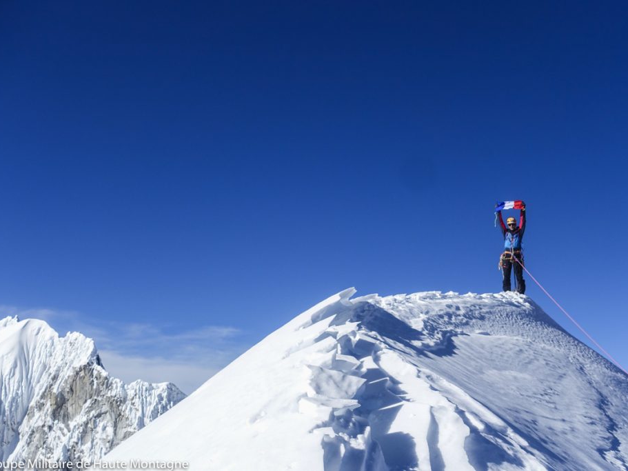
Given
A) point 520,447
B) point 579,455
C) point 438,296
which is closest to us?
point 520,447

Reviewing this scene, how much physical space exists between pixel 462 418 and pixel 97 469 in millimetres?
4576

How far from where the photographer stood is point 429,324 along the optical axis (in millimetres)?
9509

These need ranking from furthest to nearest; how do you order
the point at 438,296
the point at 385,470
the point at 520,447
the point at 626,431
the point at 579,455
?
the point at 438,296 > the point at 626,431 > the point at 579,455 > the point at 520,447 > the point at 385,470

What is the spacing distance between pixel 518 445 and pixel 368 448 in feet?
6.35

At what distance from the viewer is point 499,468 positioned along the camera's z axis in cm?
465

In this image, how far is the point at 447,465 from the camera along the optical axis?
4.50m

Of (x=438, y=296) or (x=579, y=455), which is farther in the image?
(x=438, y=296)

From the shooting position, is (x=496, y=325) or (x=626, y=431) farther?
(x=496, y=325)

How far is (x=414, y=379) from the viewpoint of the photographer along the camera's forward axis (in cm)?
605

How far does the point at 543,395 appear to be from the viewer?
7.89m

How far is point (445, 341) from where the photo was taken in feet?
29.4

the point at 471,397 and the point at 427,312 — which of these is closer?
the point at 471,397

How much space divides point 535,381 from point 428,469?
492 centimetres

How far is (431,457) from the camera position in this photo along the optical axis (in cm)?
462

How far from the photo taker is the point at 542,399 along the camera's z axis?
7.70 m

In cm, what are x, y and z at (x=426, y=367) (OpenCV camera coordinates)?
(159, 187, 678)

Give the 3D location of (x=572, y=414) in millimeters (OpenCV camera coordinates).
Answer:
(4069, 2829, 7523)

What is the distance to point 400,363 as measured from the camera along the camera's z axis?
21.2 ft

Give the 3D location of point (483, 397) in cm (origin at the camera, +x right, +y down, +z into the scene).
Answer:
(232, 223, 657)

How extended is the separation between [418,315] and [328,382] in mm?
4973

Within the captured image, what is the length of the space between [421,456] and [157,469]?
2.72 metres

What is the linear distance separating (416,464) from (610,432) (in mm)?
4857
